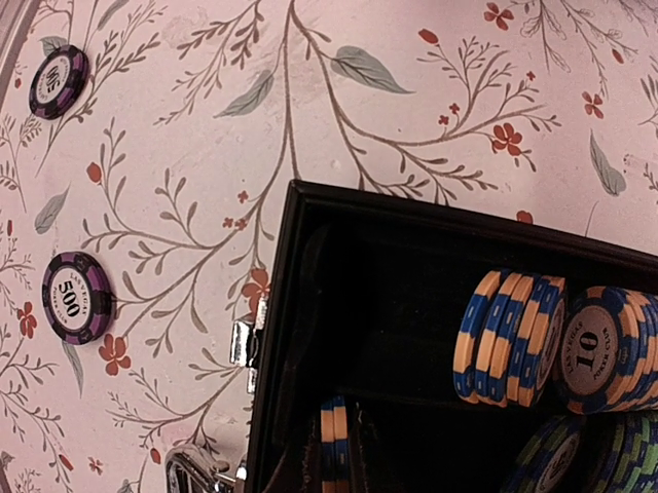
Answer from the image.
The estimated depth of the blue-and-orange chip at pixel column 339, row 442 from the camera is 7.3 cm.
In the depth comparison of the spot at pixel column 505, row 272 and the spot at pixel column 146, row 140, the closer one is the spot at pixel column 505, row 272.
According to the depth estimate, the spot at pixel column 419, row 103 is 11.6 cm from the camera.
